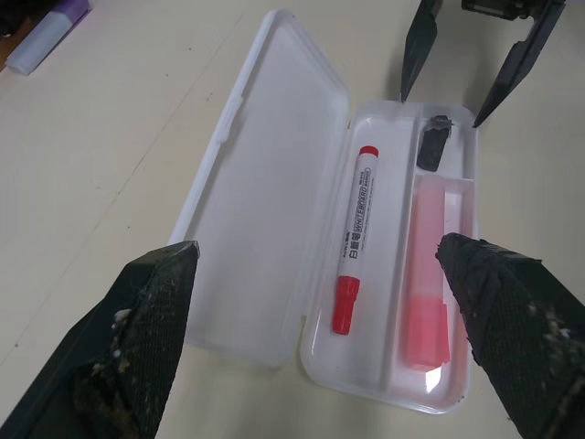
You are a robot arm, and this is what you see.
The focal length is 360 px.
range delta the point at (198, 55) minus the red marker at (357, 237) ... 12.3 cm
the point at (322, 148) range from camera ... 24.0 cm
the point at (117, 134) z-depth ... 31.0 cm
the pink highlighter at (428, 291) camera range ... 20.2 cm
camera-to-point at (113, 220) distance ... 27.1 cm
